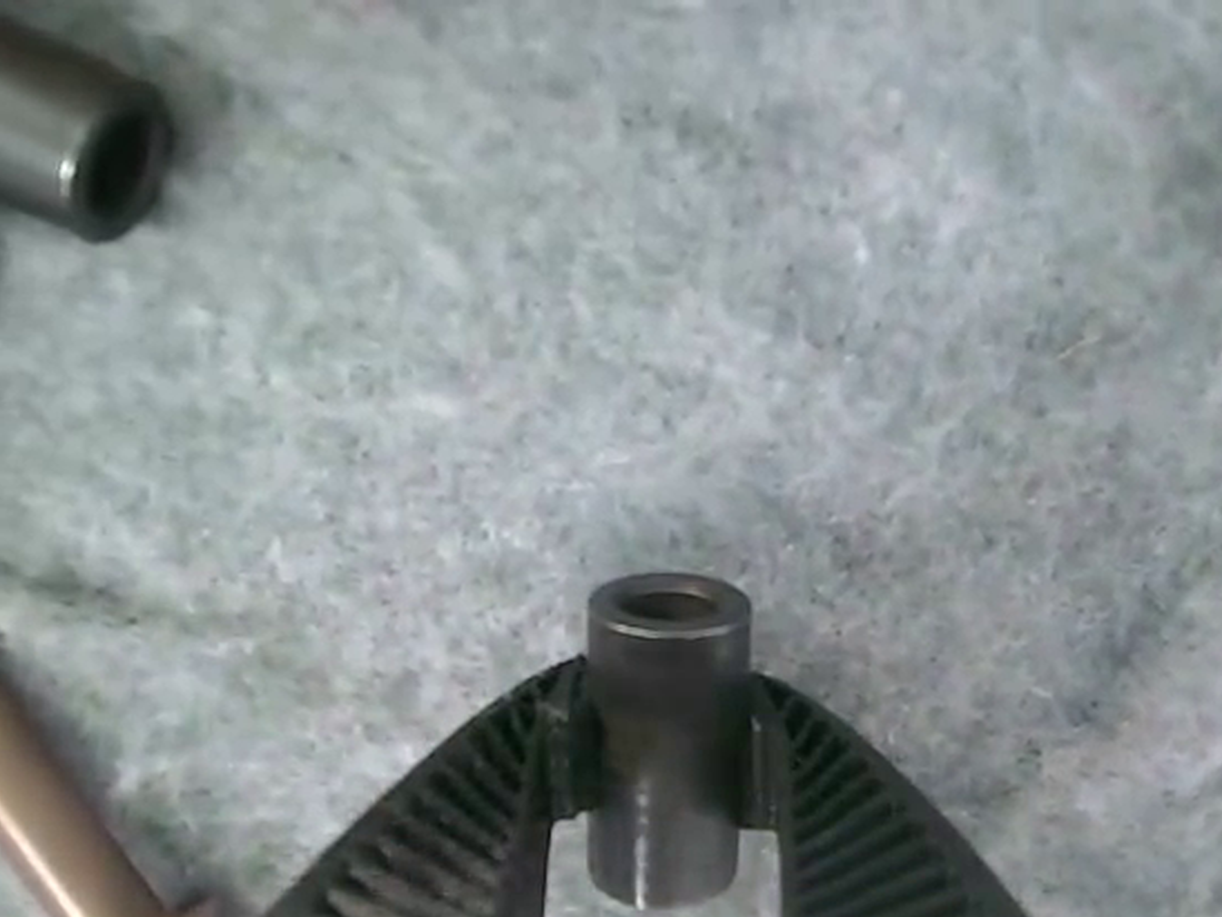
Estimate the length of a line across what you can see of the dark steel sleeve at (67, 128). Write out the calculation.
Physical size ~ 1.8 cm
Endpoints: (30, 213), (98, 60)
Apparent size = sqrt((98 - 30)**2 + (213 - 60)**2) = 167 px
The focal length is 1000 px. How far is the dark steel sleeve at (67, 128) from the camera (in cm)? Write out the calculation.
Distance from the camera = focal length * physical size / apparent size = 1000 * 1.8 / 167 = 10.8 cm
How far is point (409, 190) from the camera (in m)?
0.120
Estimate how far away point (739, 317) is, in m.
0.124
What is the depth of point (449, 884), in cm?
9.0
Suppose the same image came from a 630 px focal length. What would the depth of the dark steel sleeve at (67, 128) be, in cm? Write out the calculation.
Distance from the camera = focal length * physical size / apparent size = 630 * 1.8 / 167 = 6.8 cm
